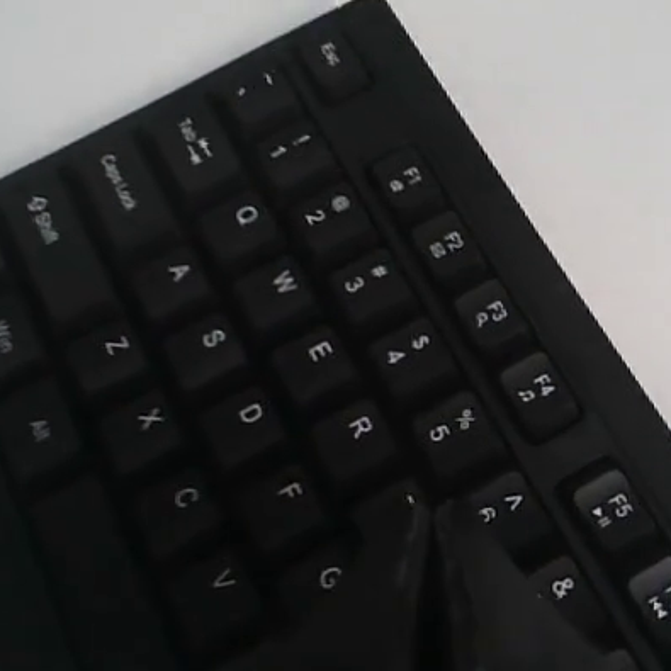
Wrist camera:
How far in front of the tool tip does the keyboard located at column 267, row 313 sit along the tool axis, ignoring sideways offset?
75 millimeters
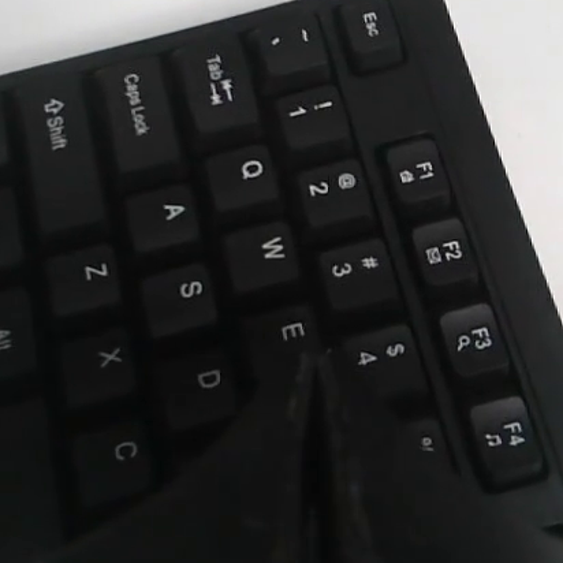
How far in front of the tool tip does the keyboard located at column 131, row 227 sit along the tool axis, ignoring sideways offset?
40 millimeters
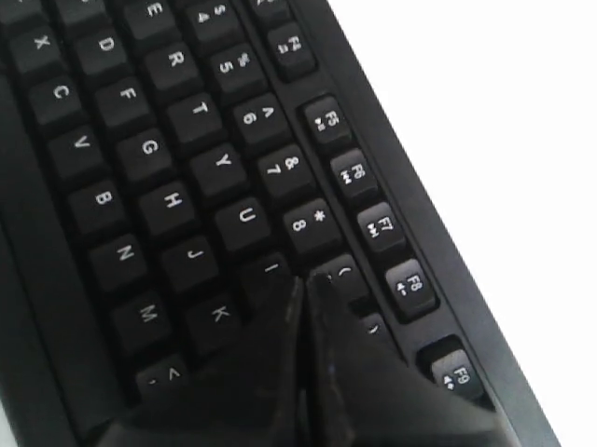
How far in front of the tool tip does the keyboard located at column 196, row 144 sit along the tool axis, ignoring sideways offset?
43 millimeters
